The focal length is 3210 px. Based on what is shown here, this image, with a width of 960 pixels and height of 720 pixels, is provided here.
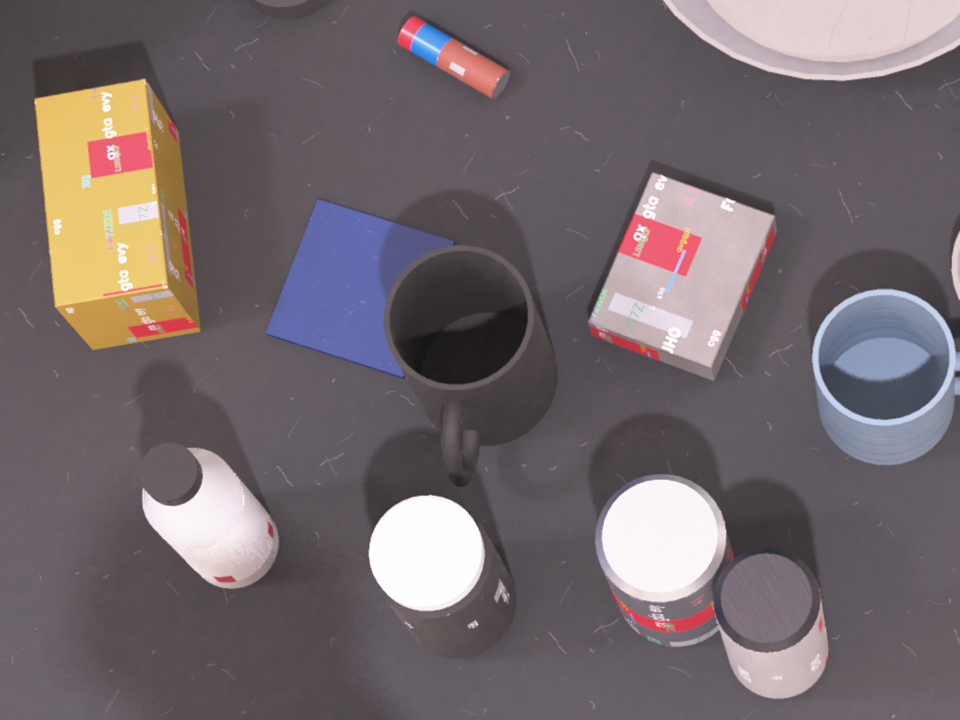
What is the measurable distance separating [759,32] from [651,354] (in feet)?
0.65

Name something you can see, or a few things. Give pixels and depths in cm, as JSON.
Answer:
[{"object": "battery", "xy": [453, 57], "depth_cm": 181.3}, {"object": "jar", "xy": [442, 576], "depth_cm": 161.2}]

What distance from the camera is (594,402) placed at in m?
1.76

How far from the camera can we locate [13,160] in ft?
6.07

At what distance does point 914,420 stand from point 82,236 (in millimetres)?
459

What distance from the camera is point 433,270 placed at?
66.88 inches

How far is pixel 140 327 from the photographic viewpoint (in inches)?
70.27

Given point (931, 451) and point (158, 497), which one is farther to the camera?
point (931, 451)

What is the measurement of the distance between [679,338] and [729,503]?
93mm

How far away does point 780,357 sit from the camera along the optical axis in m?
1.76

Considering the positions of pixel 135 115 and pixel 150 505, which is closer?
pixel 150 505

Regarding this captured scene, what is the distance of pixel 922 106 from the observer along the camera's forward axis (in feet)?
5.86

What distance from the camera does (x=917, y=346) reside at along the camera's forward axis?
5.723 feet

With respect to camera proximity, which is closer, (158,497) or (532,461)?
(158,497)

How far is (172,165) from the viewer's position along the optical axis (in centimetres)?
180.4

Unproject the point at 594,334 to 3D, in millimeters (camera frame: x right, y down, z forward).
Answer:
(63, -14, 1769)

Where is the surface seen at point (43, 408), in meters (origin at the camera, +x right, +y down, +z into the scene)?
(-0.246, 0.027, 1.806)

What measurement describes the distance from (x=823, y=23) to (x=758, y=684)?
1.265 ft
